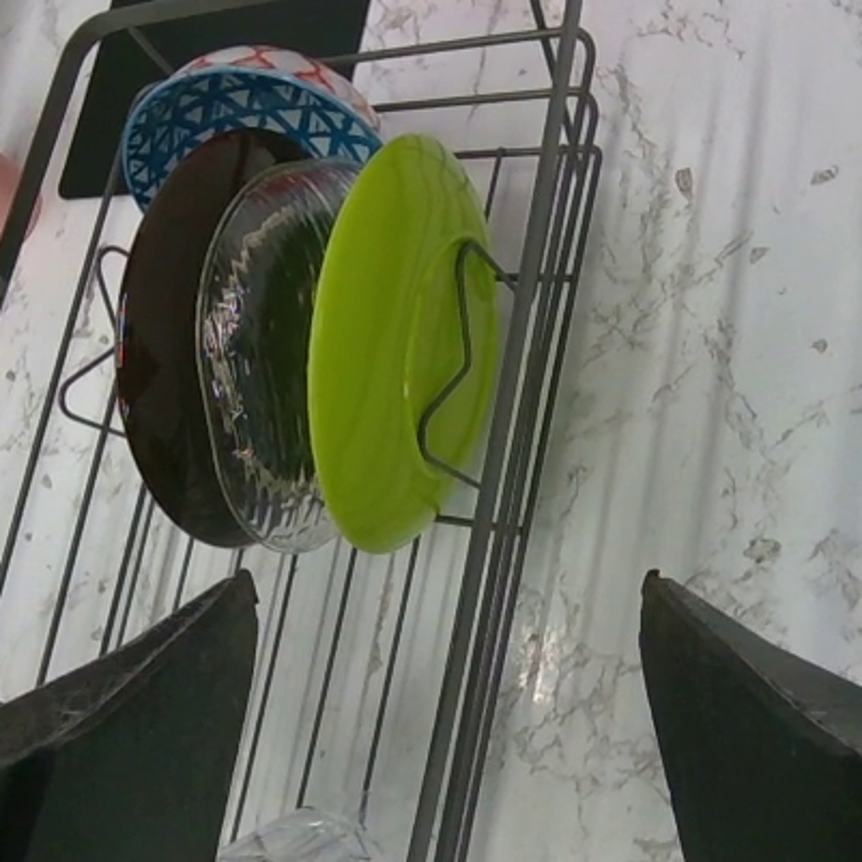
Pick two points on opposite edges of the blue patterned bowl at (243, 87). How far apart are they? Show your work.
True span ~ 9.8 cm
Opposite edges: (122, 143), (358, 92)
Apparent span = sqrt((358 - 122)**2 + (143 - 92)**2) = 241 px
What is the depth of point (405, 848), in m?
0.350
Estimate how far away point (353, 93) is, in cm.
32.2
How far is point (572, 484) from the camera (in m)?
0.354
